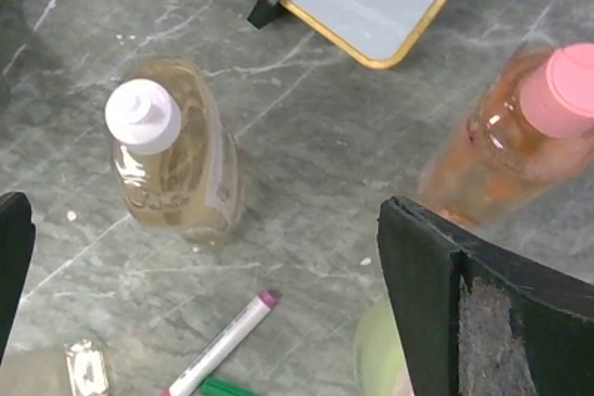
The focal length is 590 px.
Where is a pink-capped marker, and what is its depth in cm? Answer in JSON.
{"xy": [256, 310], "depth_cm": 39.1}
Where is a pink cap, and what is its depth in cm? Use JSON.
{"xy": [584, 85], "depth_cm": 20.9}
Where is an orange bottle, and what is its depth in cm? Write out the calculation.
Location: (538, 127)
Edge pixels: (483, 97), (578, 173)
Size in the image = sqrt((578 - 483)^2 + (173 - 97)^2) = 122 px
Actual size ≈ 5.0 cm
Depth = focal length * actual size / size in the image = 590 * 5.0 / 122 = 24.2 cm
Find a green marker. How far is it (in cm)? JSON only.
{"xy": [231, 395], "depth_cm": 37.9}
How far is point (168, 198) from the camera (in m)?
0.280
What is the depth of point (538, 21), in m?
0.423
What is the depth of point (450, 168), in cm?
30.2
